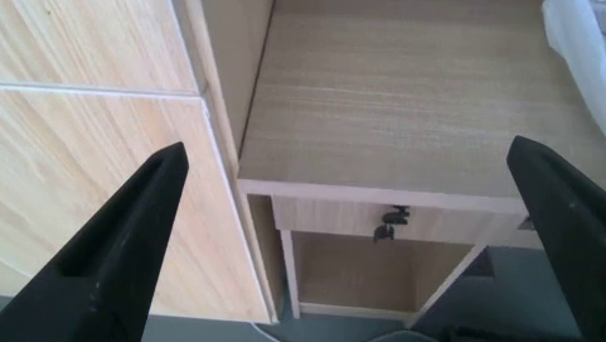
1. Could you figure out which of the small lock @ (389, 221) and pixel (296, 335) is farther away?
pixel (296, 335)
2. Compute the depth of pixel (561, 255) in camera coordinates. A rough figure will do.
10 cm
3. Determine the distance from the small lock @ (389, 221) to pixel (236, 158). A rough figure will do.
18 cm
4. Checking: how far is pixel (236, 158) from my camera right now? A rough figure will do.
42 cm
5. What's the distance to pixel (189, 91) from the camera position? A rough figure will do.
32 cm
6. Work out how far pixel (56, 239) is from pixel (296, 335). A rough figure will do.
62 cm
